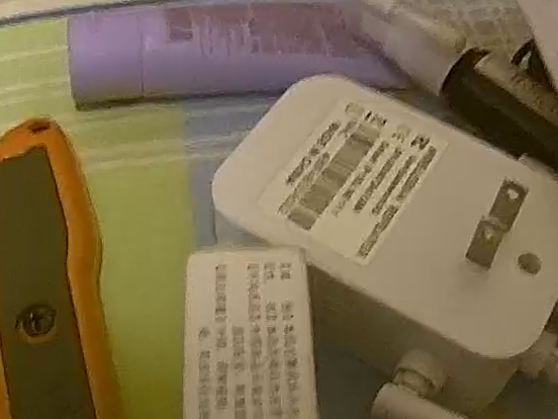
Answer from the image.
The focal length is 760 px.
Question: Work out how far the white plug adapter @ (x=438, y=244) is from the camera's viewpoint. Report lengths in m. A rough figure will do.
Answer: Approximately 0.17 m.

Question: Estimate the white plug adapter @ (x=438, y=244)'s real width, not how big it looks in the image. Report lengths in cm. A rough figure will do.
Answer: Approximately 9 cm.

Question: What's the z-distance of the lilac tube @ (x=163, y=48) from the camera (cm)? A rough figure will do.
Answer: Approximately 22 cm.

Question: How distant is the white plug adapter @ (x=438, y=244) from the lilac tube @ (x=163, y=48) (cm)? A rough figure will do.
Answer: Approximately 11 cm.

